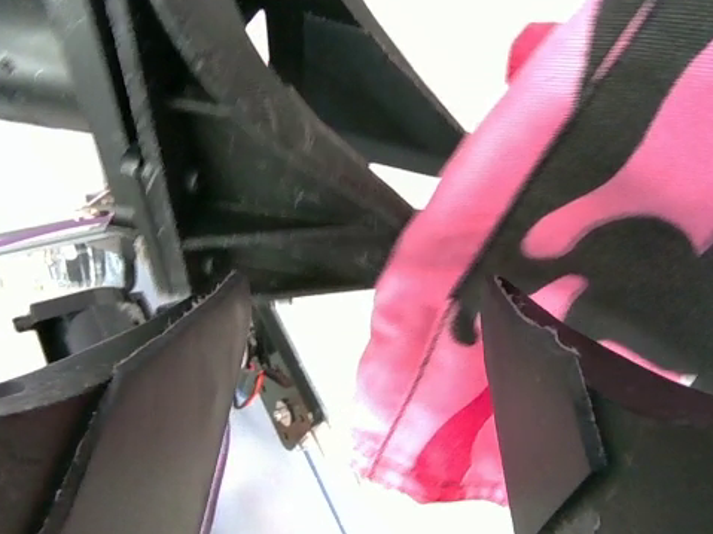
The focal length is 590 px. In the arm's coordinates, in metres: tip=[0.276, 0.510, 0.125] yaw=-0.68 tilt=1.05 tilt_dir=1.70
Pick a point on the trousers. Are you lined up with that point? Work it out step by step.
Trousers: at (433, 409)
Where the gripper would land, going straight down: (400, 279)
Error right in the image ~ 0.007 m
Error up in the image ~ -0.038 m
Image right, in the arm's axes = (cos(yaw), sin(yaw)) = (cos(-0.68), sin(-0.68)) = (0.778, -0.629)
Image up, in the arm's axes = (-sin(yaw), cos(yaw)) = (0.629, 0.778)
Move = error right * image right + error up * image up = 0.007 * (0.778, -0.629) + (-0.038) * (0.629, 0.778) = (-0.018, -0.034) m
New position = tip + move = (0.276, 0.510) + (-0.018, -0.034) = (0.258, 0.476) m
Length of the move = sqrt((-0.018)**2 + (-0.034)**2) = 0.038 m
Lined up (within 0.02 m)? 0.038 >= 0.02, so no
